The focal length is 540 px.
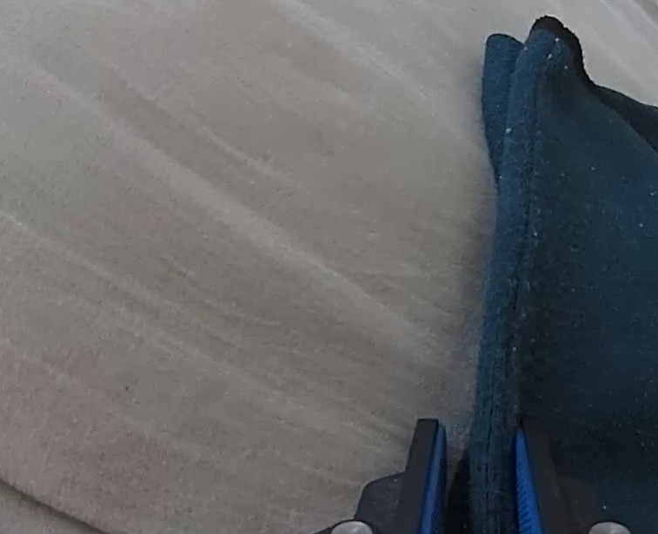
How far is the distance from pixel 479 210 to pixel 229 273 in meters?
0.083

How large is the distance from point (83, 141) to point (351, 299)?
7.4 centimetres

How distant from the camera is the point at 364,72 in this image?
0.162 m

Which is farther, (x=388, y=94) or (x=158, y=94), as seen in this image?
(x=388, y=94)

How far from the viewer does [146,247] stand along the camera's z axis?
0.354ft

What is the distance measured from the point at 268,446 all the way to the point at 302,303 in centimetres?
3.3

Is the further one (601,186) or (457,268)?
(601,186)

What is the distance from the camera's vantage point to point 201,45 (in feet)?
0.453

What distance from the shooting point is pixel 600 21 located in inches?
11.88

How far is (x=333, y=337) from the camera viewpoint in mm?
118

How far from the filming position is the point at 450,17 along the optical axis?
20.3cm

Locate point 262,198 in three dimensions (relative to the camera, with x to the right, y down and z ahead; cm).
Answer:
(-1.6, -1.6, 12.6)

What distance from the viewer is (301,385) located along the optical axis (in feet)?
0.359

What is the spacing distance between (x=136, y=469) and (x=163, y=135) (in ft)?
0.243

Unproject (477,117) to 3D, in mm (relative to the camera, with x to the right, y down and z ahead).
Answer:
(51, -54, 178)

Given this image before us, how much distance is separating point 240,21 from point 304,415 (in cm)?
11.4

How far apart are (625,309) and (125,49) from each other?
0.555 ft

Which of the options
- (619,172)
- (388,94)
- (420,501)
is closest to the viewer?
(420,501)

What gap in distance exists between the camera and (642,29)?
352 millimetres

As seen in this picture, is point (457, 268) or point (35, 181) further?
point (457, 268)

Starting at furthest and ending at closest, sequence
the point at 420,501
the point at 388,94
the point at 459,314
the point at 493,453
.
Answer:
the point at 388,94, the point at 459,314, the point at 493,453, the point at 420,501

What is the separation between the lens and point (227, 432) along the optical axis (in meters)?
0.099

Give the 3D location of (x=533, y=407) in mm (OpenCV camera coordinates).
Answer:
(50, 36, 124)
